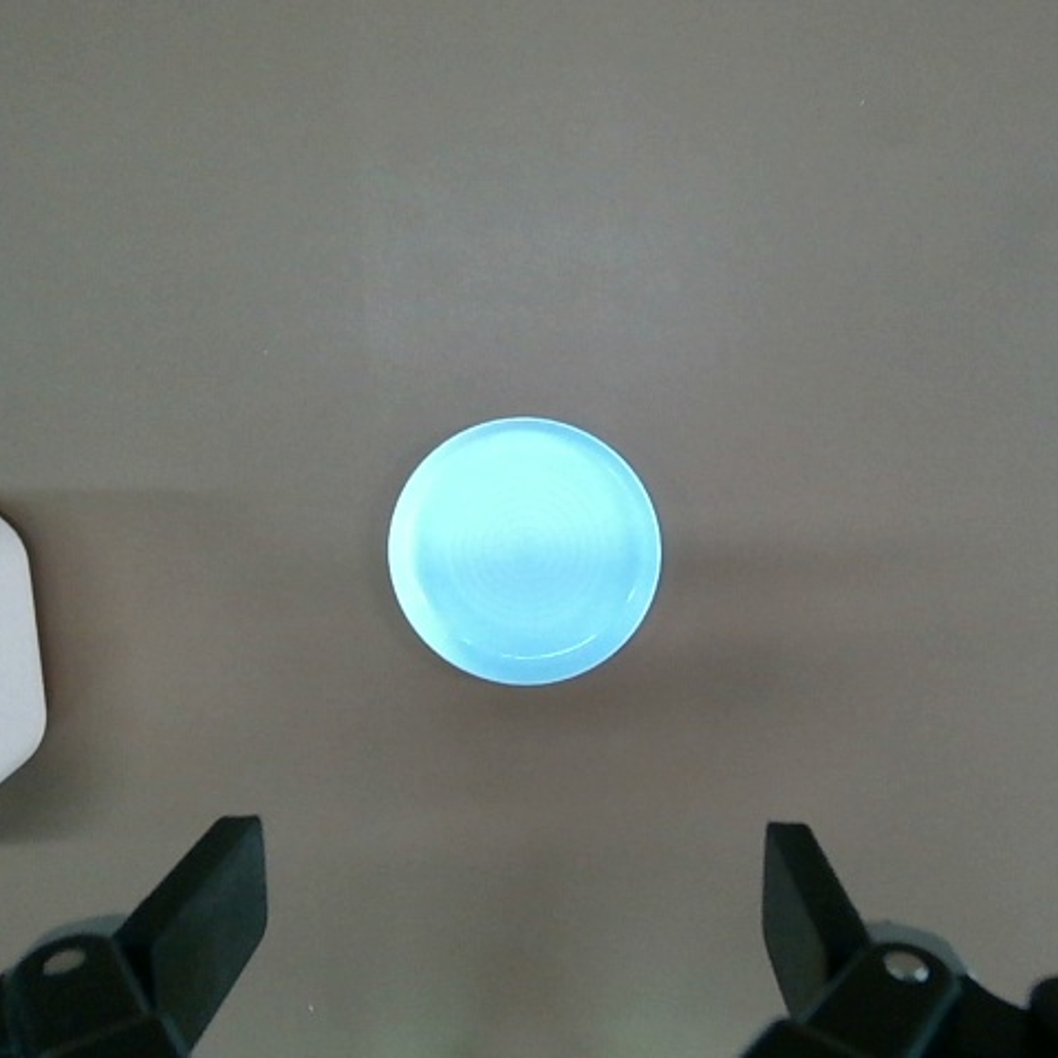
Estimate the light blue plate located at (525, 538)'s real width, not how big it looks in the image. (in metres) approximately 0.184 m
